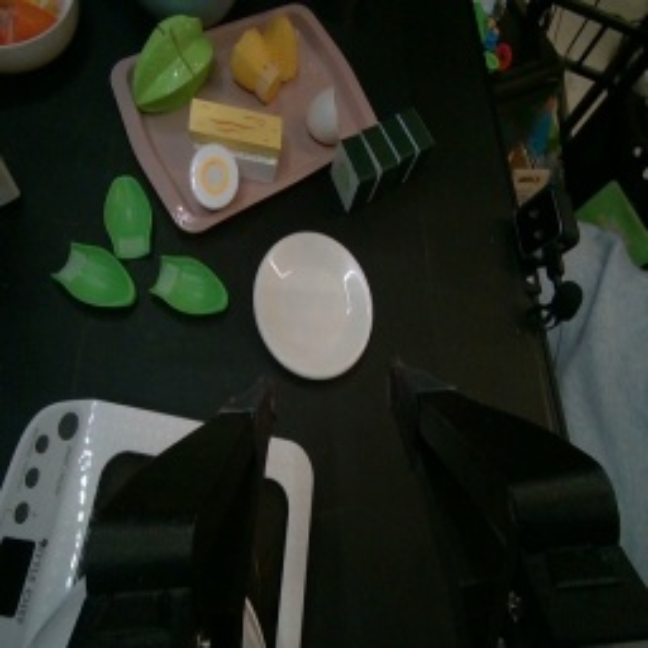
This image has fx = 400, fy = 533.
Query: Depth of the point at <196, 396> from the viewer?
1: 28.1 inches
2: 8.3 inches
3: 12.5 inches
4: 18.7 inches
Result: 3
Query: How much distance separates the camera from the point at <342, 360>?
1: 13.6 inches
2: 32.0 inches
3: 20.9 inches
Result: 1
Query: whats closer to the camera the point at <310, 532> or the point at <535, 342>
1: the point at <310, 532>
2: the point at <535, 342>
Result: 1
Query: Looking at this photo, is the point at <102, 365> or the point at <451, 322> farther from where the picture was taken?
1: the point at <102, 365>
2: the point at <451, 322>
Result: 2
